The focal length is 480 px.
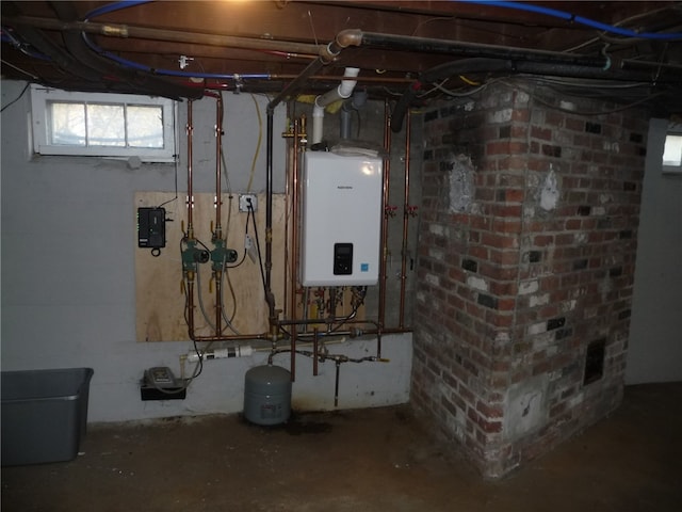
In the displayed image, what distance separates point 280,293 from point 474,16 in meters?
1.91

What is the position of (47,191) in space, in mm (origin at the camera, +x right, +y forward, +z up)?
(-1652, 2693, 363)

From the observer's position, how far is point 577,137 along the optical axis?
8.22ft

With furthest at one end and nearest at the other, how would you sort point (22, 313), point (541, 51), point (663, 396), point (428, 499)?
1. point (663, 396)
2. point (22, 313)
3. point (428, 499)
4. point (541, 51)

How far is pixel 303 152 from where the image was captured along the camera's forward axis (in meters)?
2.86

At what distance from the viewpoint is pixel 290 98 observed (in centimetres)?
285

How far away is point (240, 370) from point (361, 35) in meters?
2.18

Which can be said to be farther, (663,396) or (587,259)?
(663,396)

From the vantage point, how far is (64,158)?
2.70 m

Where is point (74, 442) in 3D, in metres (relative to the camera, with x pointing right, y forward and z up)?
(-1.42, 2.54, -0.99)

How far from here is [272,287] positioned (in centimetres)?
304

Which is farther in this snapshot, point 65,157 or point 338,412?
point 338,412

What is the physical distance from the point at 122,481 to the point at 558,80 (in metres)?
2.88

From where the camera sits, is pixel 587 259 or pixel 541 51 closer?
pixel 541 51

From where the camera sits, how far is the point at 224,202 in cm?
291

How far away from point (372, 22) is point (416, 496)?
219 centimetres

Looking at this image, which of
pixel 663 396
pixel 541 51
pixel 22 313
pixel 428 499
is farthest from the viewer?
pixel 663 396

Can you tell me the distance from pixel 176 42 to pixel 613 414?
3.39 meters

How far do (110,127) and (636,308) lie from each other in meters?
3.84

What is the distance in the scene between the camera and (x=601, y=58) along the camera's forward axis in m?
1.96

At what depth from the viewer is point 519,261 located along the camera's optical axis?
2.36m

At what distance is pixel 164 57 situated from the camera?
2.47 metres

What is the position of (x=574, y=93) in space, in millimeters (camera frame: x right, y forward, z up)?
(1150, 2354, 799)
